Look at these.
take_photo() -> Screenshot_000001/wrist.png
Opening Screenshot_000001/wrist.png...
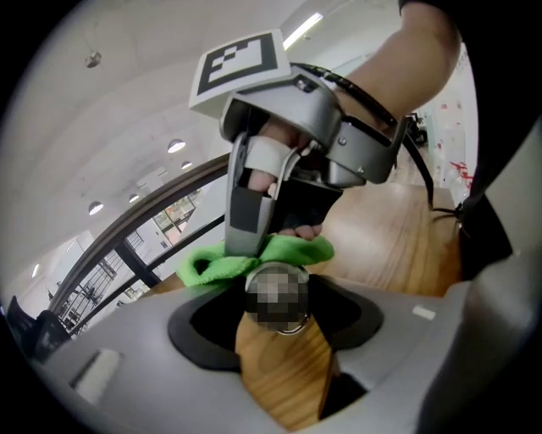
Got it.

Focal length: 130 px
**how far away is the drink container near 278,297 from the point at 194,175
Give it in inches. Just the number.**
20.4

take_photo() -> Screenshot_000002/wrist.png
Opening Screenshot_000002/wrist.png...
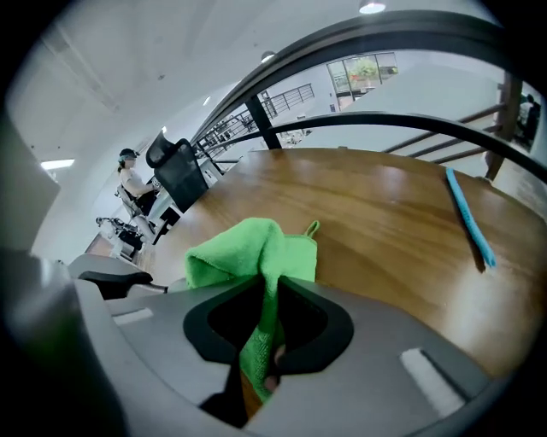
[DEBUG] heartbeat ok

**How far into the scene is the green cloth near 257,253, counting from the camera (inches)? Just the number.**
4.1

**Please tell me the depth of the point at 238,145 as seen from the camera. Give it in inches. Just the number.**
154.4

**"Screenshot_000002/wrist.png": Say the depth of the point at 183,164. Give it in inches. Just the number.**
29.3

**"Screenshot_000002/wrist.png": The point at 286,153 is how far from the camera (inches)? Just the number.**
15.3

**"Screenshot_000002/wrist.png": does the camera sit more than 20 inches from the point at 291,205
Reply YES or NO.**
NO

